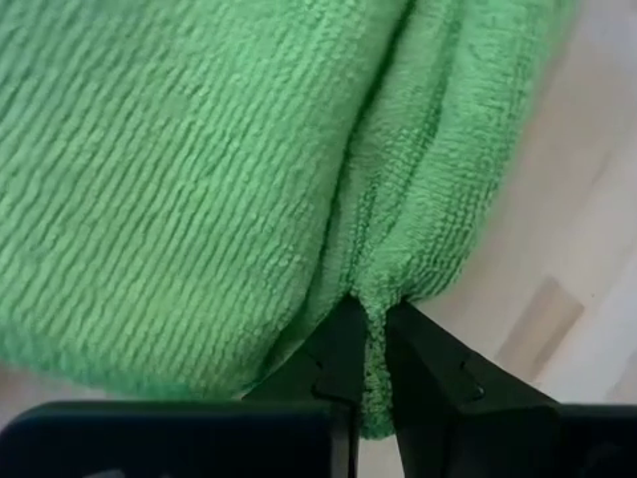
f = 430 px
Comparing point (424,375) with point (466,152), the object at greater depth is point (466,152).
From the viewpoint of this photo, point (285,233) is 9.5 cm away.
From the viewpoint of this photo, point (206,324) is 9.1 cm away.
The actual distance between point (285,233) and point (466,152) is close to 4.7 cm.
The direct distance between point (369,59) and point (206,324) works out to 6.9 cm.
